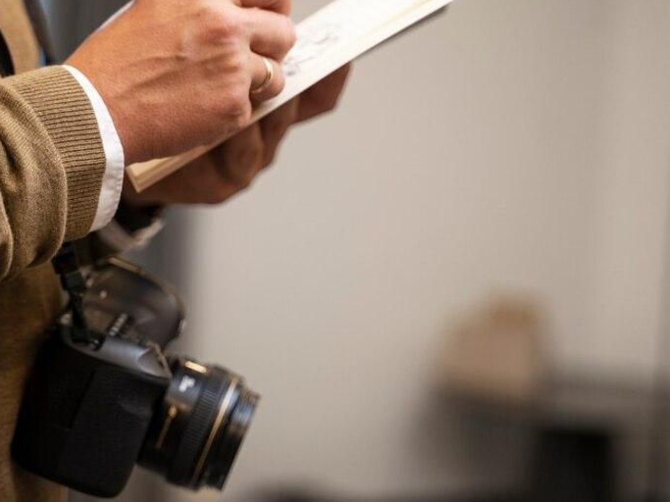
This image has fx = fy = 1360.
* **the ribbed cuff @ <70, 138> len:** 8.1 centimetres
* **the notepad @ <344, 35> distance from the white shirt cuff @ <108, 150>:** 18.5 centimetres
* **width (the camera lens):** 7.0 centimetres
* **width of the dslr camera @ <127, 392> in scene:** 14.9 centimetres
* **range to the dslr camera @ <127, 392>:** 73.3 centimetres
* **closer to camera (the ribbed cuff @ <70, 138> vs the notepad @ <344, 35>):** the ribbed cuff
